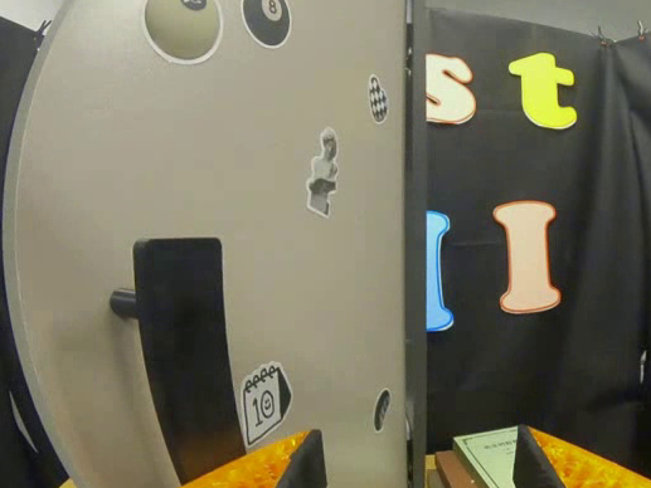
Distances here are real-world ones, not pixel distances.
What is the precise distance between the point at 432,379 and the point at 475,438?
0.605ft

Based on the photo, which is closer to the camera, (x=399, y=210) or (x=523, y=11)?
(x=399, y=210)

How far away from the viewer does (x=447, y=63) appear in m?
0.820

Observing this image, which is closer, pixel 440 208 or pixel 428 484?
pixel 428 484

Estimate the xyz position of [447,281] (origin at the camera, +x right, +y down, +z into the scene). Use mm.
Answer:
(248, 86, 786)

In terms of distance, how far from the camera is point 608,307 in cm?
73.8

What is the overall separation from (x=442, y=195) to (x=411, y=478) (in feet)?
2.026

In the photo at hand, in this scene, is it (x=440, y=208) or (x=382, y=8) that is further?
(x=440, y=208)

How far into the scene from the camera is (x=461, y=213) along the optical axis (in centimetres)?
79.4

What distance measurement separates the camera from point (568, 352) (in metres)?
0.763

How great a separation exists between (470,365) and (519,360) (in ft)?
0.386

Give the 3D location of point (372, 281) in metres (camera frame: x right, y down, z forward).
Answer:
(0.035, 0.032, 0.304)

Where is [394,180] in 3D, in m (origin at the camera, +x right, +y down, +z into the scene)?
(0.059, -0.063, 0.341)

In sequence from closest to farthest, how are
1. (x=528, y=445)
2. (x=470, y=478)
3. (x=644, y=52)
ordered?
(x=528, y=445) → (x=470, y=478) → (x=644, y=52)

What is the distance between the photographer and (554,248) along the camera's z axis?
2.558ft

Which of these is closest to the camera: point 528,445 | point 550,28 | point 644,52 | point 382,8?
point 528,445

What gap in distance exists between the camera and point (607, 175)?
0.759m

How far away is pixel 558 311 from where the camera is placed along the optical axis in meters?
0.771

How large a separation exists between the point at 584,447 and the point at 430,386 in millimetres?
480

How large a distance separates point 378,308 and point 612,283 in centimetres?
73.7

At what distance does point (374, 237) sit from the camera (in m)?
0.307

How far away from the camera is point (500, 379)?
2.527ft

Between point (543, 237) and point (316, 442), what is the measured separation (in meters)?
0.807
